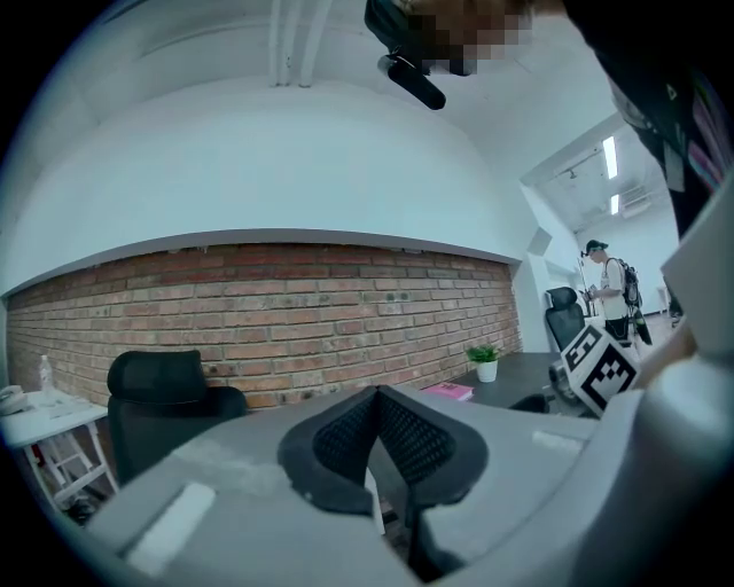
The camera is separated from the surface at x=432, y=158 by 91.8 cm.
The distance between the lens and the surface at x=381, y=227 is 64.5 cm.
The straight-line distance between the surface at x=379, y=291 and the surface at x=463, y=278 is 55.7 cm.
